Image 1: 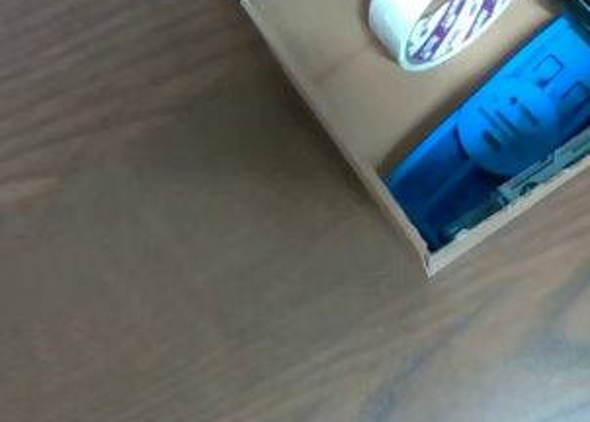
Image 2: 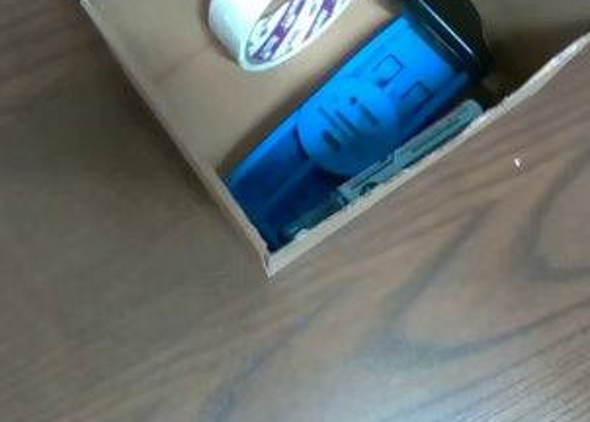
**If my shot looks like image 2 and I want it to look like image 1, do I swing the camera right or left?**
Left

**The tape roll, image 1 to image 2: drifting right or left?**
Left

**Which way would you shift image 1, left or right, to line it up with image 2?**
Left

